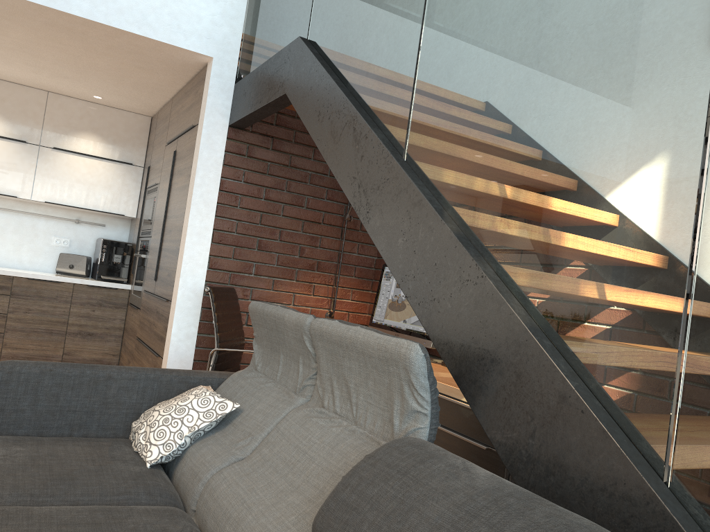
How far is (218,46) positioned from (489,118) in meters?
2.67

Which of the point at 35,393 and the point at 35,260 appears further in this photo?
the point at 35,260

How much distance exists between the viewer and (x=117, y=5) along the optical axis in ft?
11.7

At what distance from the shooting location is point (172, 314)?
3831 mm

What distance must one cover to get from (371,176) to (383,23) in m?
0.64

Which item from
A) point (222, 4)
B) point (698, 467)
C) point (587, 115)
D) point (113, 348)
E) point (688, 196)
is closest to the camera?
point (698, 467)

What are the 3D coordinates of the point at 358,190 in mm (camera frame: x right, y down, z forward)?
(11, -274, 2219)

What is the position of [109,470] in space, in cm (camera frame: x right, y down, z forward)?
(-79, 66, 197)

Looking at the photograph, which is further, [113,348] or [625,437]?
[113,348]

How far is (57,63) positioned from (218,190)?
67.1 inches

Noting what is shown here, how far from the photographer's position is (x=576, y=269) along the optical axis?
53.3 inches

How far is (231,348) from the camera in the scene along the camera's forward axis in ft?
12.0

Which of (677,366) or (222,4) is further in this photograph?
(222,4)

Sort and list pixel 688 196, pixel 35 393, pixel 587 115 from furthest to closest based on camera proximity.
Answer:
pixel 35 393 → pixel 587 115 → pixel 688 196

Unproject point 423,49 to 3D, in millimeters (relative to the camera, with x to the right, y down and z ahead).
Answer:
(229, -721, 2045)

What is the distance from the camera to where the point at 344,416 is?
183 centimetres

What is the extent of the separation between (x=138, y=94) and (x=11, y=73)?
0.98m

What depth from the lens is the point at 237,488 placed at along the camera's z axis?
69.9 inches

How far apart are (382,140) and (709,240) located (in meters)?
1.23

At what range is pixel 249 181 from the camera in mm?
3978

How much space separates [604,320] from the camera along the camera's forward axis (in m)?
1.27

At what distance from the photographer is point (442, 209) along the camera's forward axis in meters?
1.81

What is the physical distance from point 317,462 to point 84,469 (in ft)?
2.60
